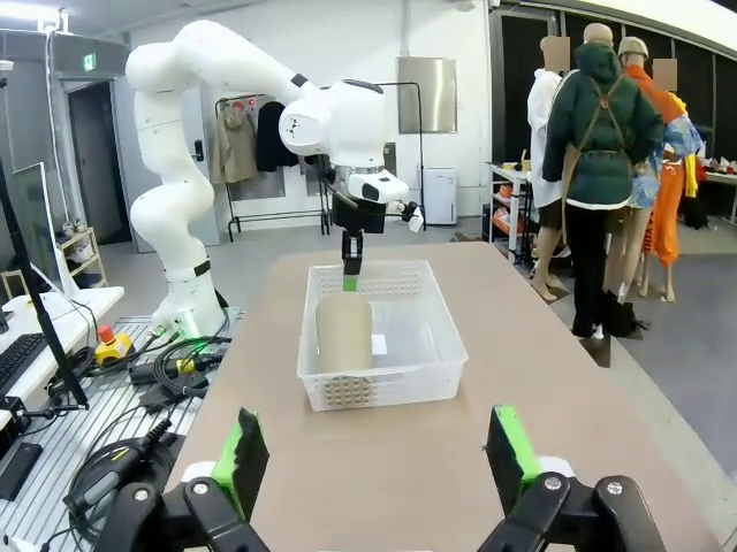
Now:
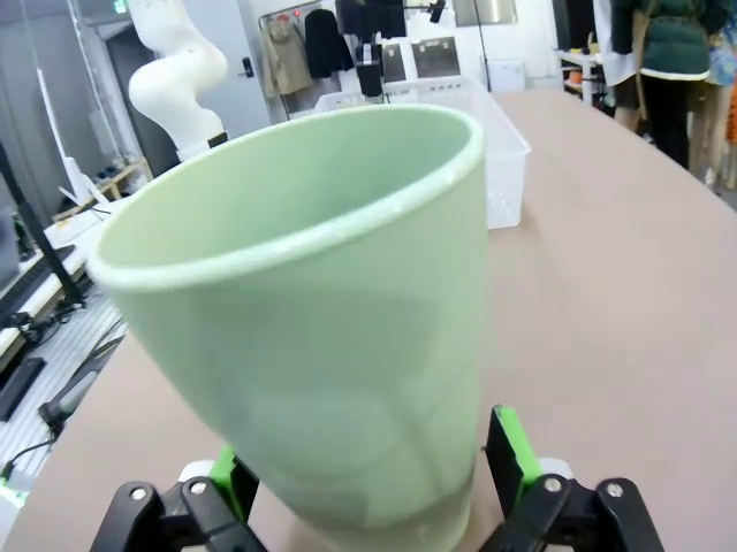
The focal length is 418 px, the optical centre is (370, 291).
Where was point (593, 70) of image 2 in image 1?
[523, 187]
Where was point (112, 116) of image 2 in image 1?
[66, 178]
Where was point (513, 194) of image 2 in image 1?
[454, 381]
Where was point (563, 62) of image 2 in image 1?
[495, 175]
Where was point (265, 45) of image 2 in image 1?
[218, 130]
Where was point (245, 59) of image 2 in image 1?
[198, 141]
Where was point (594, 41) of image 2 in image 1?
[527, 159]
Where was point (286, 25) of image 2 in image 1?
[240, 114]
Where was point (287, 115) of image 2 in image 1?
[229, 204]
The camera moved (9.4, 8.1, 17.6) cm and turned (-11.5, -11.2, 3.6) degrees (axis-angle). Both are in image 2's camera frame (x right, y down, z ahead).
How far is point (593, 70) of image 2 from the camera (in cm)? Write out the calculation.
Match in image 1: (523, 187)
Lens distortion: too large to triangulate
Estimated depth ≈ 221.0 cm
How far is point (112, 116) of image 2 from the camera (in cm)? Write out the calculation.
Match in image 1: (66, 178)
Lens distortion: too large to triangulate
Estimated depth ≈ 289.2 cm
